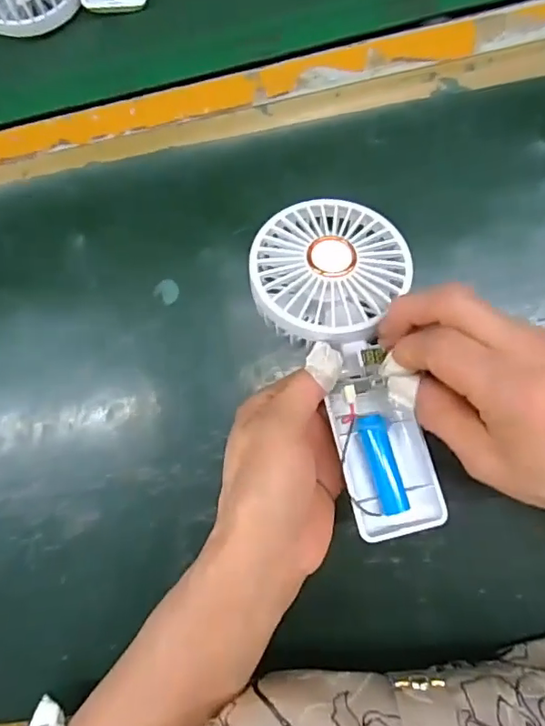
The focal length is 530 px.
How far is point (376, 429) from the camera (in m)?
0.26
